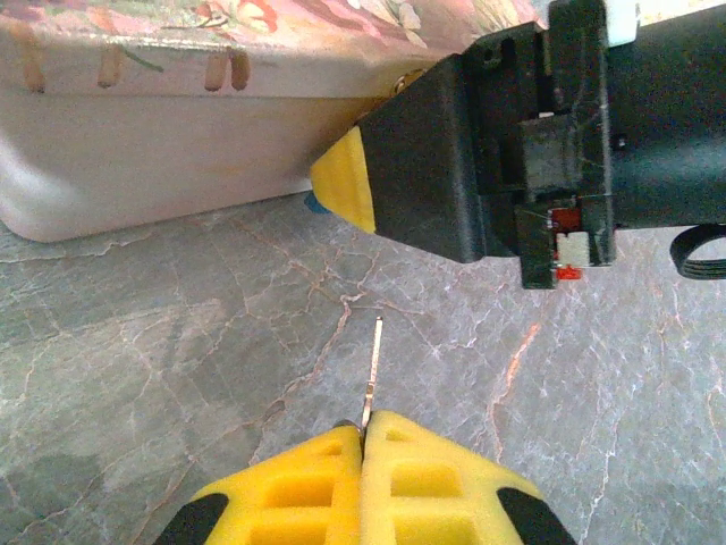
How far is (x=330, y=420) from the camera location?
17.6 centimetres

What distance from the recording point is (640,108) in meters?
0.108

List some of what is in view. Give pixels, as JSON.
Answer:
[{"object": "key", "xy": [374, 358]}, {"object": "padlock", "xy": [310, 206]}]

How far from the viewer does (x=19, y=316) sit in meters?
0.135

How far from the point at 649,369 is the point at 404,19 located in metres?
0.305

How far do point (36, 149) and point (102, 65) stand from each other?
30mm

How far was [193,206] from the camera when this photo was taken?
0.165 metres

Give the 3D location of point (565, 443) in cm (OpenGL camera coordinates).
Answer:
(11.4, -9.3, -24.3)

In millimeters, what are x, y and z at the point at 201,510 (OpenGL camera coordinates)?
(-21, -32, -61)

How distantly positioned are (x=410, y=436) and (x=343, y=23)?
11.4cm

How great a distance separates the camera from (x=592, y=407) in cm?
26.9

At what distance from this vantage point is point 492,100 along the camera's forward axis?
12.6 centimetres

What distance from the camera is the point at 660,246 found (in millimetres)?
423

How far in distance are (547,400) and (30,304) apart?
244 millimetres

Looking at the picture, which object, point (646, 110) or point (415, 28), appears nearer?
point (646, 110)

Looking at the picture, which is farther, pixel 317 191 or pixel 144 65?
pixel 317 191

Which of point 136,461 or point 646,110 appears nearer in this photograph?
point 646,110

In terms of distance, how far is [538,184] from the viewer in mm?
103
